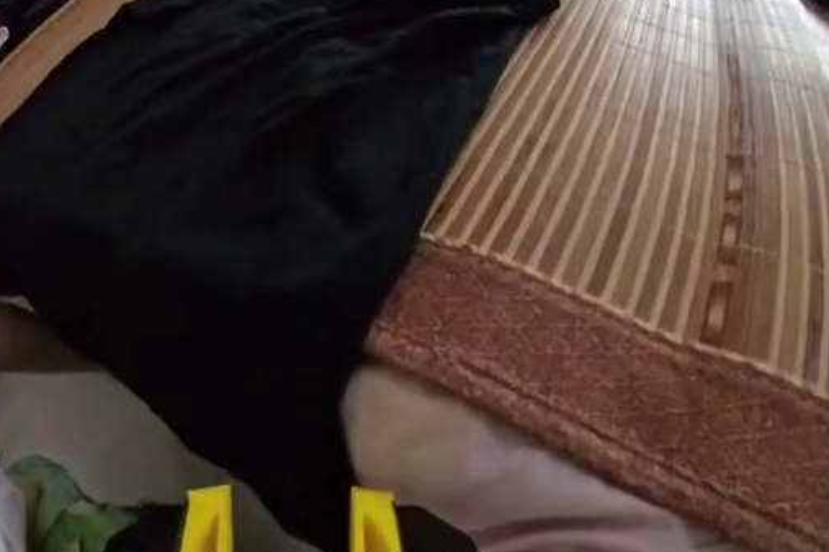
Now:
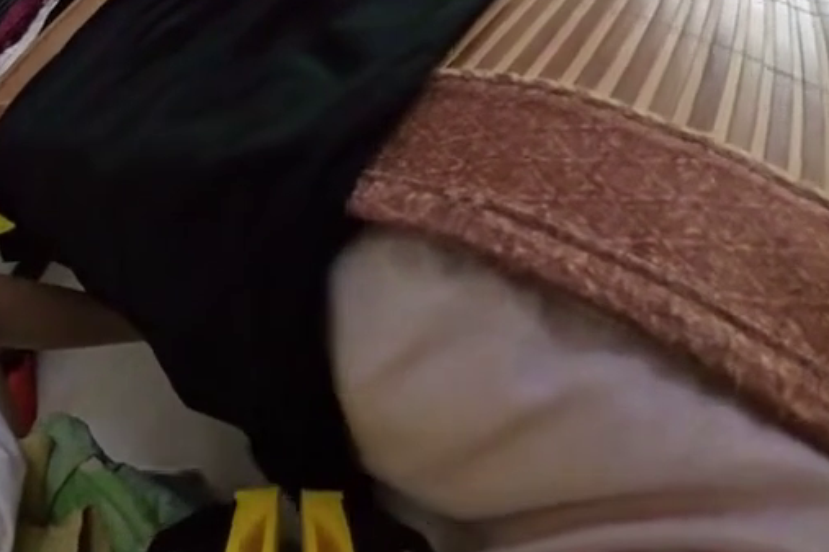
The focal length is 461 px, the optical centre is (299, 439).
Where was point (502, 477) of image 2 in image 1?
[465, 517]
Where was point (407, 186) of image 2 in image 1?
[406, 340]
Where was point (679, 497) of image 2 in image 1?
[567, 525]
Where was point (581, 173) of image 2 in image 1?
[514, 336]
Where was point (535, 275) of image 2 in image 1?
[484, 405]
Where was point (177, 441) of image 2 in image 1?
[134, 472]
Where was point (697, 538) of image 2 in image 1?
[579, 546]
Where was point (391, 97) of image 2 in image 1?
[390, 260]
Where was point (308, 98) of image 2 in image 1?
[322, 244]
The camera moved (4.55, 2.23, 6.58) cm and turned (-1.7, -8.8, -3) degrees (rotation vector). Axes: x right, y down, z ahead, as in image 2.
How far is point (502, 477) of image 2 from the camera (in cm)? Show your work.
Same point in image 1: (465, 517)
Lens distortion: too large to triangulate
Estimated depth ≈ 10.9 cm
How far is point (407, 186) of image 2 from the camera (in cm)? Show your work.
Same point in image 1: (406, 340)
Lens distortion: too large to triangulate
Estimated depth ≈ 10.7 cm
